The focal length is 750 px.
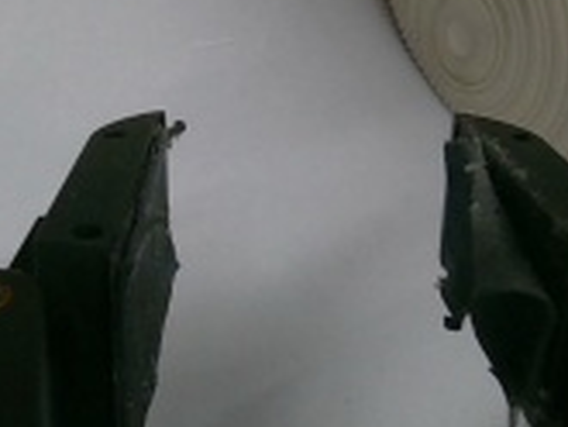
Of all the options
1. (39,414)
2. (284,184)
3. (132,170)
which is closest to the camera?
(39,414)

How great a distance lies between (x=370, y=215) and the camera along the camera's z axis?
0.543 ft

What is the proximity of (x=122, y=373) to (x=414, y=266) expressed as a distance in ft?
0.311

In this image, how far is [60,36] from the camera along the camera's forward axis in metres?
0.176

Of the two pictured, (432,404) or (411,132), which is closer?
(432,404)

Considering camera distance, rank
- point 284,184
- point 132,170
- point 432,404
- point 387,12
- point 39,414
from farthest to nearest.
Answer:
point 387,12 > point 284,184 > point 432,404 > point 132,170 > point 39,414

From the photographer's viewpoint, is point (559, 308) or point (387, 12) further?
point (387, 12)

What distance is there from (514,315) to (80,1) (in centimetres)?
14.3

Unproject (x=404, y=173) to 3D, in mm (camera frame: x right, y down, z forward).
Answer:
(28, -9, 174)

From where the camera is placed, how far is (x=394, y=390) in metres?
0.145

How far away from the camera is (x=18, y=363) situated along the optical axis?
0.062 metres

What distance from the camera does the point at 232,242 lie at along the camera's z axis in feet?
0.508

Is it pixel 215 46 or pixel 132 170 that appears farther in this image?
pixel 215 46

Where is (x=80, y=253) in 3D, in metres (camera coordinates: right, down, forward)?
(-0.020, 0.004, 0.073)

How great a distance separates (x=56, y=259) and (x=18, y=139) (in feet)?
0.307

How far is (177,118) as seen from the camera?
16.9 cm

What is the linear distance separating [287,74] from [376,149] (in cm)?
3.0

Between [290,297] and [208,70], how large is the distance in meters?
0.061

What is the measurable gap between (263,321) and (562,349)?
0.250ft

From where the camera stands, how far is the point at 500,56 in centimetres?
16.4

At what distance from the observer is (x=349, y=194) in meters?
0.167

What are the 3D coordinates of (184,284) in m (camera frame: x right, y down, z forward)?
(-0.020, 0.014, 0.148)

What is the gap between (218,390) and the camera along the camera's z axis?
13.8 cm
